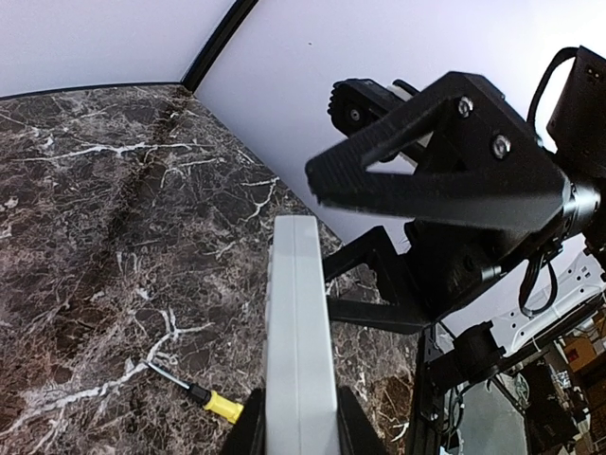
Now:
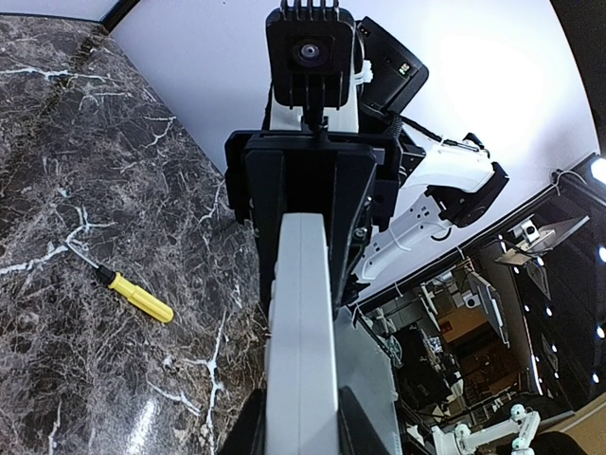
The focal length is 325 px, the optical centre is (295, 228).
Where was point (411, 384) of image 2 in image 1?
[538, 425]
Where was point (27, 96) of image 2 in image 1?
[96, 179]
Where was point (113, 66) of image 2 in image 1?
[199, 130]
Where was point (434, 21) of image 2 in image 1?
[541, 26]
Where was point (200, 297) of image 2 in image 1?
hidden
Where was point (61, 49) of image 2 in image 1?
[135, 119]
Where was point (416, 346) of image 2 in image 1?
[544, 383]
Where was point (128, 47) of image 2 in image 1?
[215, 106]
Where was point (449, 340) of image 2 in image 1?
[575, 369]
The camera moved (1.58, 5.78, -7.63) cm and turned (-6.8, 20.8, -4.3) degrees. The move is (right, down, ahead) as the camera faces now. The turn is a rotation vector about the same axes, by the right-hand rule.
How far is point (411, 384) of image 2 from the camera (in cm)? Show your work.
Same point in image 1: (538, 425)
Lens distortion: too large to triangulate
Depth by eye: about 318.6 cm
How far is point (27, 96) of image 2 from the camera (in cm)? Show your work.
Same point in image 1: (96, 179)
Lens distortion: too large to triangulate
Depth by eye: about 29.0 cm
